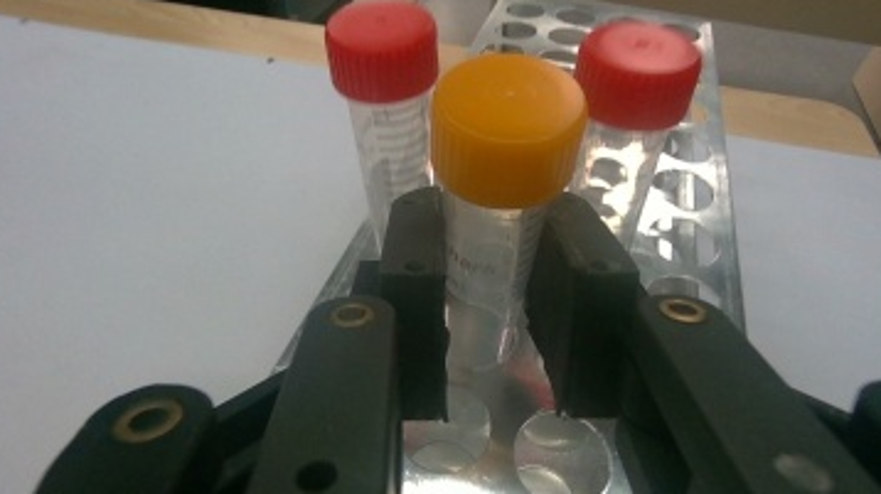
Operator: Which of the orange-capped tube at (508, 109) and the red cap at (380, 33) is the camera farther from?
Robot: red cap
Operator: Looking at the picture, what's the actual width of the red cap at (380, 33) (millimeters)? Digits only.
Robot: 20
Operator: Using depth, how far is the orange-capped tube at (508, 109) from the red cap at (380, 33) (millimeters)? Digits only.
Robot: 45
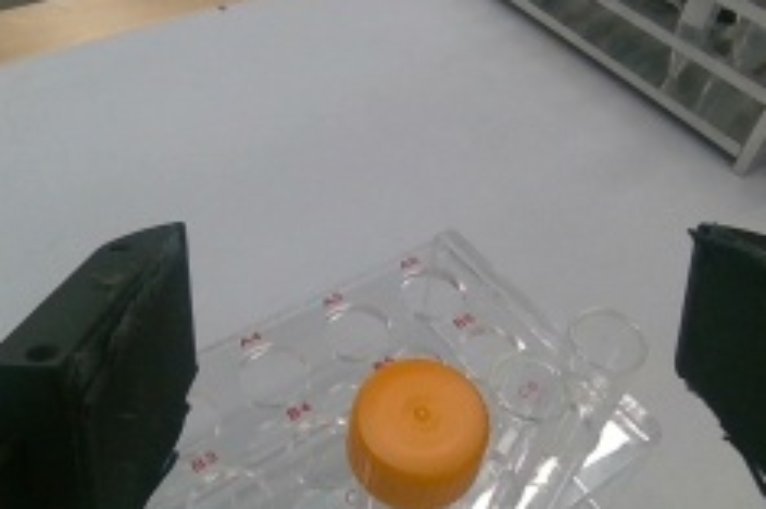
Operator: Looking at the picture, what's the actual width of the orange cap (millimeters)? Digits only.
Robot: 19
